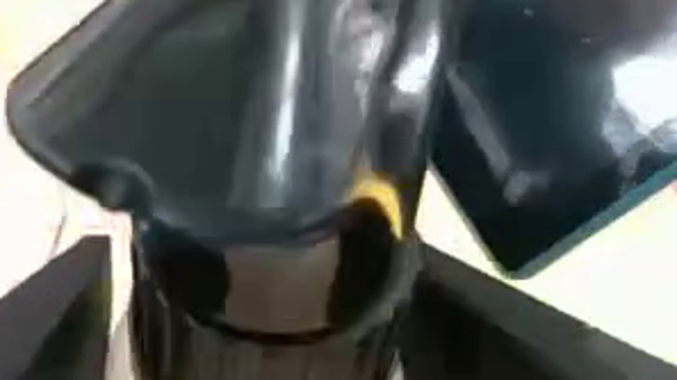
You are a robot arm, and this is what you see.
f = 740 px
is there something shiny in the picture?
yes, there is
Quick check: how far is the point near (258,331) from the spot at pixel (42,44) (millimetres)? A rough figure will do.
About 431 millimetres.
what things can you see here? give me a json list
["glossy dark object", "dark flat panel", "gripper fingers", "pale surface"]
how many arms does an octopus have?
an octopus has eight arms.
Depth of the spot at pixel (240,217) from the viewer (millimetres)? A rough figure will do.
About 71 millimetres.
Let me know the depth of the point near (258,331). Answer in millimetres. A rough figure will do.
About 81 millimetres.
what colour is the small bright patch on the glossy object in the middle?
it's yellow.
